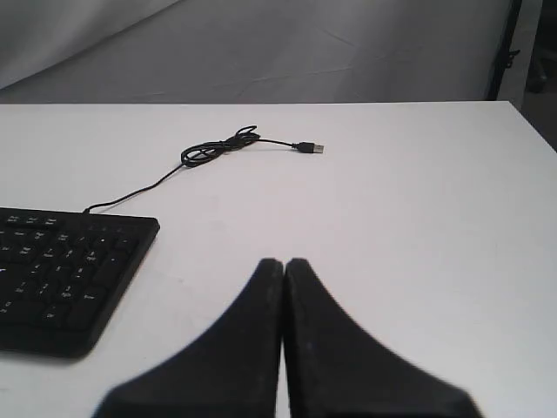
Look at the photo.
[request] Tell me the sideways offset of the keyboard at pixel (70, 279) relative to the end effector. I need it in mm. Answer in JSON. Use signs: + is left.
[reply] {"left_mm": 163}
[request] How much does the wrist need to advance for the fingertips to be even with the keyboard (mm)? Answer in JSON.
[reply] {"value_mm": 197}
